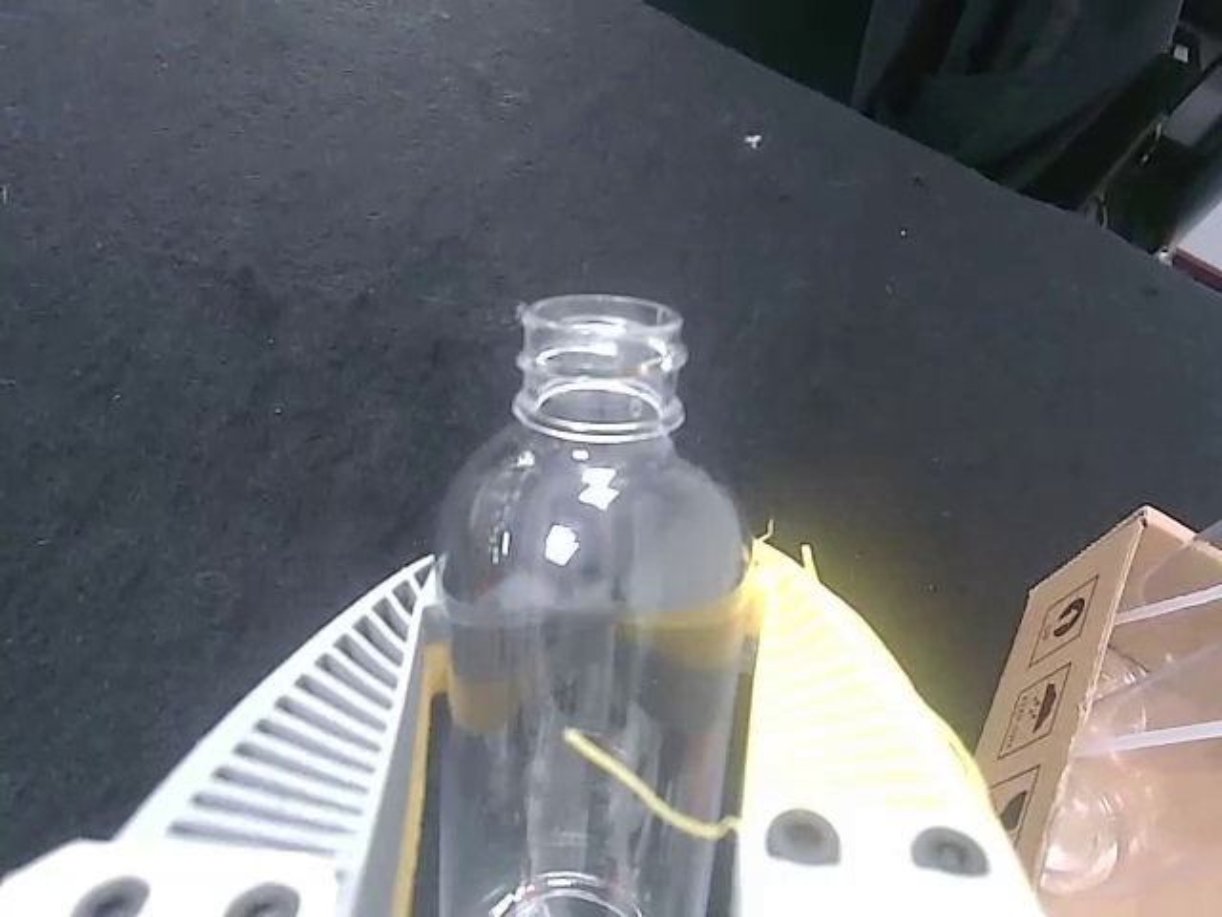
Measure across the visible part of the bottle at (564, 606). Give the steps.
Actual span ≈ 3.8 cm
Opposite edges: (442, 606), (743, 606)
Span in pixels = 743 - 442 = 301 px
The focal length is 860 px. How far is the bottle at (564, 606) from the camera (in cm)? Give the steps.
Distance = focal length × actual span / span in pixels = 860 × 3.8 / 301 = 10.9 cm
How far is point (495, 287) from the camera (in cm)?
31.7
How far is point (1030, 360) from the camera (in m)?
0.345
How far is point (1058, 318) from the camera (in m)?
0.362
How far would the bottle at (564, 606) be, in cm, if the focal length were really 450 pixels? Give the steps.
Distance = focal length × actual span / span in pixels = 450 × 3.8 / 301 = 5.7 cm
